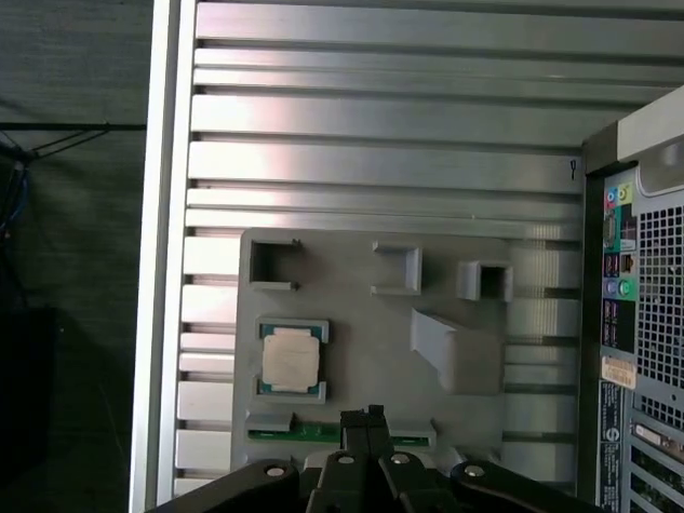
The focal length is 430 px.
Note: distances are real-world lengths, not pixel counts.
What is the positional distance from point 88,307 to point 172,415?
3.368 feet

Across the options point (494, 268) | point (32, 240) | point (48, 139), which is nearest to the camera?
point (494, 268)

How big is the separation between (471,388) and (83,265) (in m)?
1.279

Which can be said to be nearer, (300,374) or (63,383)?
(300,374)

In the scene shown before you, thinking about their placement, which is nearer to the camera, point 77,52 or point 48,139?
point 48,139

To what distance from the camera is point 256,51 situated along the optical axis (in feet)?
1.187

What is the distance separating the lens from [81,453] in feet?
3.861

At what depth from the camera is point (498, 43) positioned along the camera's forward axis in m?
0.363

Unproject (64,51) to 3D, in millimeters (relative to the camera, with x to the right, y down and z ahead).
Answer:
(-818, -605, 1247)

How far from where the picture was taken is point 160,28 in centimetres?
36.1

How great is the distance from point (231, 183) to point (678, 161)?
0.316 metres

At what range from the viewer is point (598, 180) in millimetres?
340

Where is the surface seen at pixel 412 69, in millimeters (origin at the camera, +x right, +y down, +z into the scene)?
(59, -157, 361)

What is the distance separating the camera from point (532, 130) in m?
0.360

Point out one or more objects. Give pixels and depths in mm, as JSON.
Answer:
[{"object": "cpu", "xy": [290, 360], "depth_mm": 329}, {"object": "grey fixture", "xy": [362, 320], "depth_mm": 346}, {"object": "green strip", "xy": [297, 433], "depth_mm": 323}, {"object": "bench", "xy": [374, 137], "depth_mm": 359}]

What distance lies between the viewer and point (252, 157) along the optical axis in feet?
1.174

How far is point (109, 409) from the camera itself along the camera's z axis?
3.875 feet

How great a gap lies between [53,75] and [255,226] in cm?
128.4
